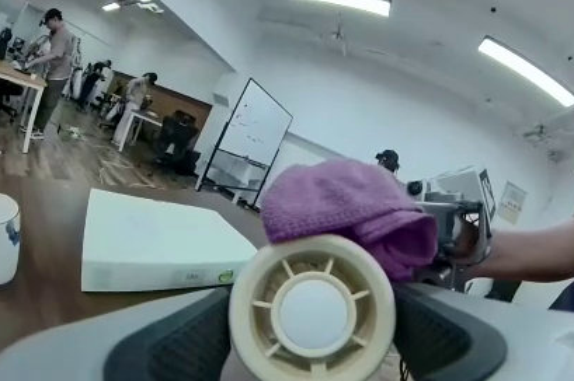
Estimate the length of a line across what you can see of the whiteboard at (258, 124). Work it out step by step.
Physical span ≈ 87.9 cm
Opposite edges: (243, 156), (271, 97)
Apparent span = √((271 − 243)² + (156 − 97)²) = 65 px
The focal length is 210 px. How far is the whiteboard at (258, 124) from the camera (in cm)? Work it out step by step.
Distance = focal length × physical span ÷ apparent span = 210 × 87.9 ÷ 65 = 284.0 cm
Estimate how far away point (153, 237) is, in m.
0.31
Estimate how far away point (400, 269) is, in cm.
9.8
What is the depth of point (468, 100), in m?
2.69
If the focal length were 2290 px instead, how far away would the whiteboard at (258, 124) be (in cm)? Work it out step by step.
Distance = focal length × physical span ÷ apparent span = 2290 × 87.9 ÷ 65 = 3096.8 cm
